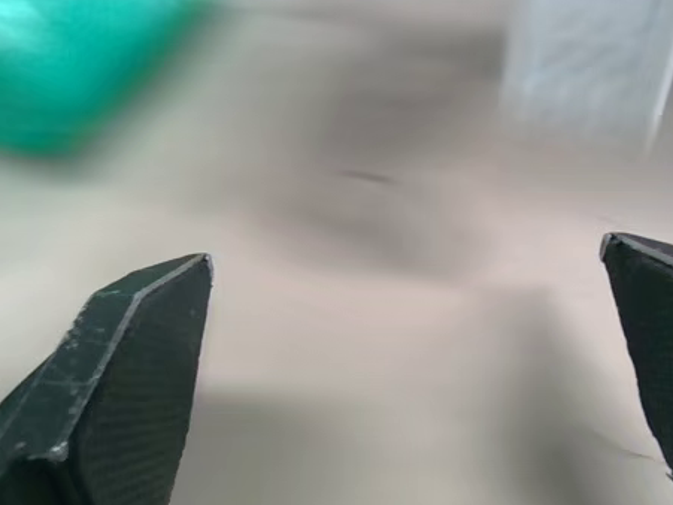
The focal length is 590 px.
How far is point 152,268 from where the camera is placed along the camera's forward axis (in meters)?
0.091

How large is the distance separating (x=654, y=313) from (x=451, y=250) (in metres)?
0.040

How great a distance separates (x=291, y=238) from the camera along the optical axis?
11.9cm

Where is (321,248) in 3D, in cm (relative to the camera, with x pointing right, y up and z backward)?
(-0.3, 0.1, -11.6)

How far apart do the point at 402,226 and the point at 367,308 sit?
0.020 m

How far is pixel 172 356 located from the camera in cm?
8.2

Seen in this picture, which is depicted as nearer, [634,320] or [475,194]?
[634,320]

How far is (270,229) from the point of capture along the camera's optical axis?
0.120 m

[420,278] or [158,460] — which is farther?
[420,278]

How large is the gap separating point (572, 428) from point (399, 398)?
0.027 m

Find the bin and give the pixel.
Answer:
(12, 11)

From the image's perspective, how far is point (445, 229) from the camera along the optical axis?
0.116 meters

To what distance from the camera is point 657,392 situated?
0.081 metres

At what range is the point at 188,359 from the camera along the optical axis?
0.088 metres

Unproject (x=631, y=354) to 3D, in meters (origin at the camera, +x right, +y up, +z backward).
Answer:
(0.045, -0.015, -0.088)

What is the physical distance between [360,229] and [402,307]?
20 millimetres

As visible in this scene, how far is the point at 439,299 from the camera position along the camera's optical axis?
0.353ft

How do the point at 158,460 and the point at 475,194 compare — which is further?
the point at 475,194
